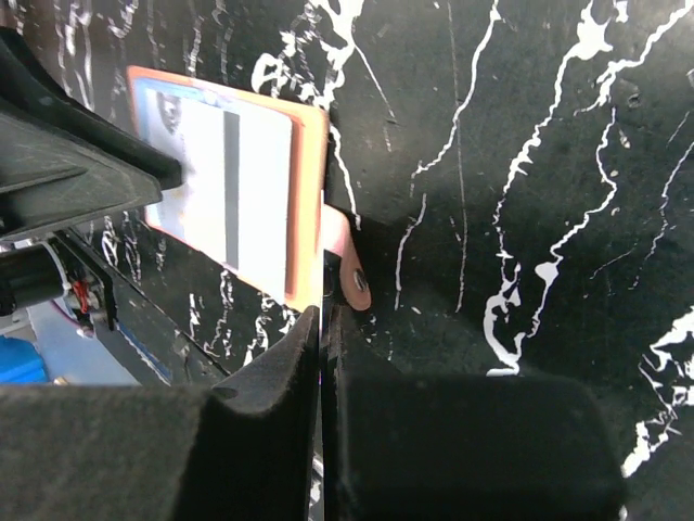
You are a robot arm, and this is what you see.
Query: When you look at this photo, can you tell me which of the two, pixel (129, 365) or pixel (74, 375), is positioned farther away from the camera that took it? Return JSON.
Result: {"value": "pixel (74, 375)"}
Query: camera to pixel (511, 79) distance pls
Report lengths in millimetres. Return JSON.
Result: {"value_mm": 131}
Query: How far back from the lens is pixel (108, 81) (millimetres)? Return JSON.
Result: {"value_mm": 293}
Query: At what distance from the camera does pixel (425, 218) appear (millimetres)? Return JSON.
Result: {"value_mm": 165}
